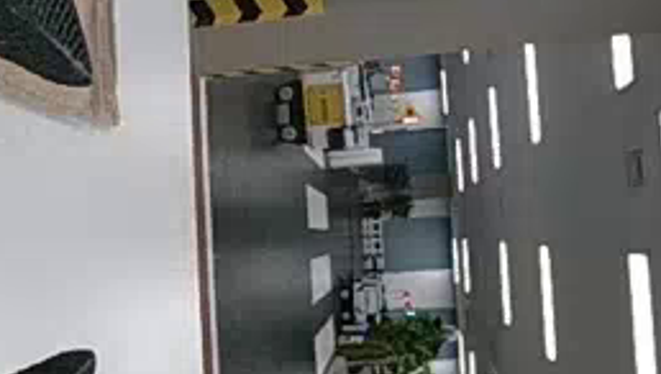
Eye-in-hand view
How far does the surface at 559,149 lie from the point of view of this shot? 5.59 metres.
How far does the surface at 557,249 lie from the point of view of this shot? 5.82 metres.
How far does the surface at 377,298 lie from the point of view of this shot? 9.81 metres.
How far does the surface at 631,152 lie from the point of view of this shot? 3.90 metres.
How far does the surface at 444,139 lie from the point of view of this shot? 10.04 metres.
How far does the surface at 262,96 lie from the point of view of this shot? 4.75 metres.
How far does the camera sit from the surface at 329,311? 7.74 metres.
